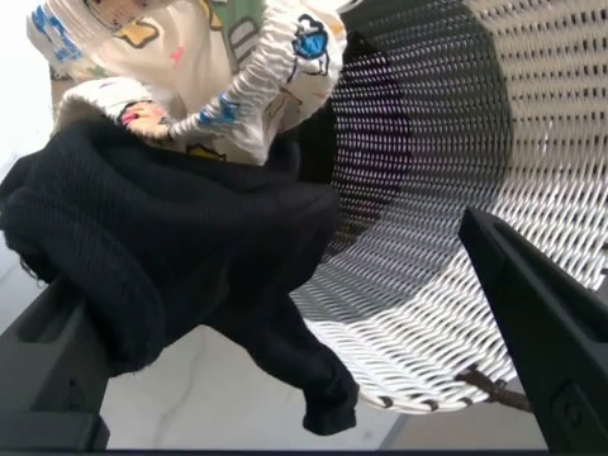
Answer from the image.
Which of the two, the spot at pixel [411, 166] or the spot at pixel [560, 148], is further from the camera?

spot at pixel [411, 166]

What's the depth to the spot at pixel [417, 185]? In inches, please. Round it. Number only.

25

How far off is the spot at pixel [340, 373] from whoever took this picture? In inches, please. Round it. Number only.

10

i need the depth for the spot at pixel [274, 412]
In inches, please. Round it. Number only.

34

Estimate the distance between the camera and the spot at pixel [606, 213]. In inches, please. Round it. Number only.

19

From where this photo was taken, how far away is the spot at pixel [379, 63]? In inches, please. Round it. Number only.

23

